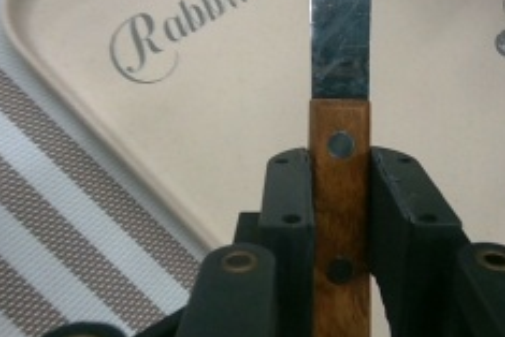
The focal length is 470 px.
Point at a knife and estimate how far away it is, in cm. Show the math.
Pixel: (340, 140)
Edge pixels: (310, 154), (368, 154)
Apparent span = 368 - 310 = 58 px
Actual span ≈ 1.1 cm
Depth = focal length * actual span / apparent span = 470 * 1.1 / 58 = 8.9 cm
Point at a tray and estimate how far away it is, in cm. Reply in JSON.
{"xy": [157, 13], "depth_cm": 21.4}
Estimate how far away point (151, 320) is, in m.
0.164
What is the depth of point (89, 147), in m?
0.179
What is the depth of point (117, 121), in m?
0.185
